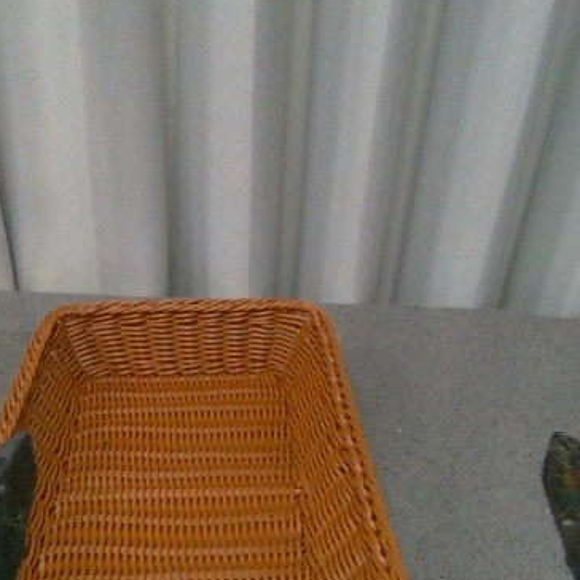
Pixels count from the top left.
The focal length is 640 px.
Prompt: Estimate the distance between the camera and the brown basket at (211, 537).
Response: around 0.404 metres

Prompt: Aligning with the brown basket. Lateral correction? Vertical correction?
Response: 0.017 metres left; 0.261 metres down

